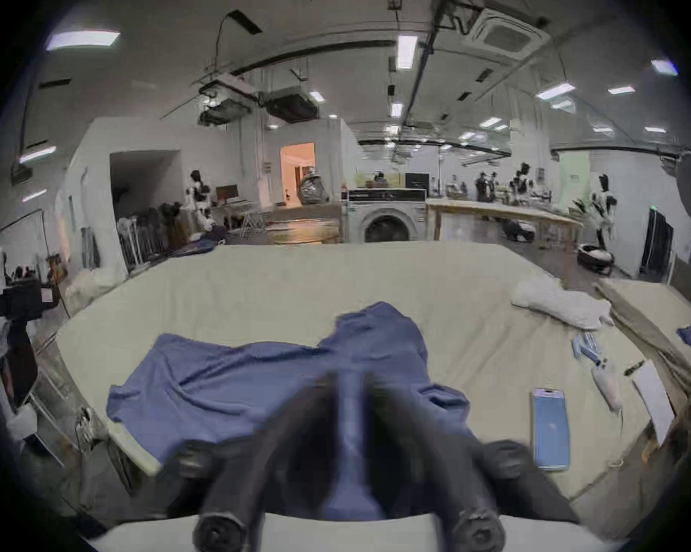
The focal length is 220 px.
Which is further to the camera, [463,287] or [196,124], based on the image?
[196,124]

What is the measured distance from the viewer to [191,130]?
3690 millimetres

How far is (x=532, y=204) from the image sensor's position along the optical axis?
9.712ft

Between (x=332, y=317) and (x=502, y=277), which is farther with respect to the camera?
(x=502, y=277)

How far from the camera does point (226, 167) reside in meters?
5.171

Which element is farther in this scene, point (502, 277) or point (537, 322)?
point (502, 277)

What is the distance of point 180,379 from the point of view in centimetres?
30.8

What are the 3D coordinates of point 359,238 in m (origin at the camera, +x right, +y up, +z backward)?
(0.114, 0.301, -1.689)

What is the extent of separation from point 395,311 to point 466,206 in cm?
143.9

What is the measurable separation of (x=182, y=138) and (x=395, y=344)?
20.166 ft

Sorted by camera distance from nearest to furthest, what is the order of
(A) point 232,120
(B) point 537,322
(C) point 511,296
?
(B) point 537,322, (C) point 511,296, (A) point 232,120

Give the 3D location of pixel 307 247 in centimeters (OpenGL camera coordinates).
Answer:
(-20.1, 14.7, -111.5)

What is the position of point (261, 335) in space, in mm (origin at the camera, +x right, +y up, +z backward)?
(-195, -138, -465)

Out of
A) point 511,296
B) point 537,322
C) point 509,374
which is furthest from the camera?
point 511,296

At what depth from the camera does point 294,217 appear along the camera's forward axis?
1.801 metres

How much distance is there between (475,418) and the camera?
240 millimetres

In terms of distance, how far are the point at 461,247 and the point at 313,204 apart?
1289 millimetres

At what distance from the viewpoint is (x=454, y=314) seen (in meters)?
0.487

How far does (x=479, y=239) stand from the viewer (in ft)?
12.330

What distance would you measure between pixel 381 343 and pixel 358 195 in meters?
1.360

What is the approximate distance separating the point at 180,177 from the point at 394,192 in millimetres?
5177

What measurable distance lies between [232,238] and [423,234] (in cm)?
445.2

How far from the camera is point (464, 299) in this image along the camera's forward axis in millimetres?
542
